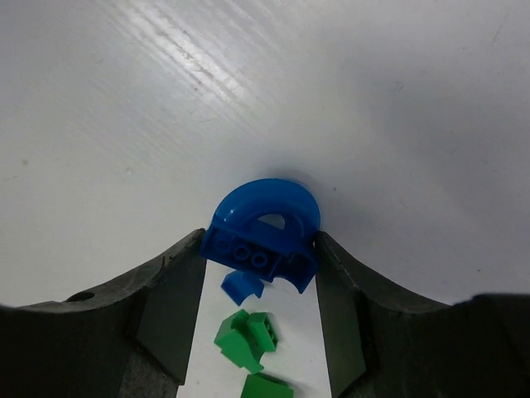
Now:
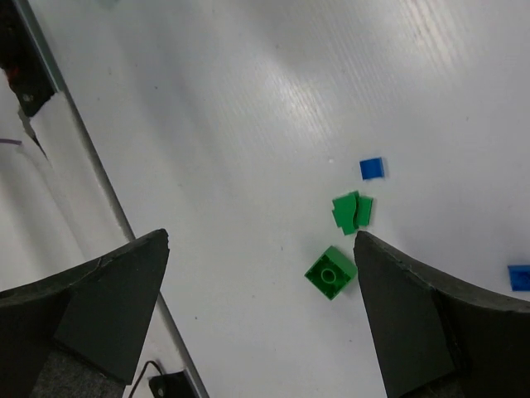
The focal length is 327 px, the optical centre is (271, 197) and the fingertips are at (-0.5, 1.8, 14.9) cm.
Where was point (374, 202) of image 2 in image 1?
[271, 318]
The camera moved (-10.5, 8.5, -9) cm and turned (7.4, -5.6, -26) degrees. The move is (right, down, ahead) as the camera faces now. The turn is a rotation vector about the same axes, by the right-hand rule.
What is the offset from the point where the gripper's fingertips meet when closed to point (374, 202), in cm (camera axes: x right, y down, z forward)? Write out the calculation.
Same point in image 1: (271, 318)
Lens distortion: small
Corrected for the turn = (271, 318) rotated by (-7.4, 5.6, 26) degrees = (237, 361)
Disparity in y = 361 - 202 = 159 px
Pixels from centre = 361 - 197 = 164 px
Depth = (focal length * move down - pixels from centre * move ahead) / disparity = (327 * 8.5 - 164 * (-9)) / 159 = (2779.5 - (-1476)) / 159 = 4255.5 / 159 = 26.8 cm
Right of the camera = (x - centre x) * depth / focal length = (374 - 271) * 26.8 / 327 = 8.4 cm
Down from the camera = (y - centre y) * depth / focal length = (202 - 197) * 26.8 / 327 = 0.4 cm
Offset = (right, down, depth) - fingertips = (8.4, 0.4, 26.8) - (-0.5, 1.8, 14.9) = (8.9, -1.4, 11.9) cm
Between the fingers? no
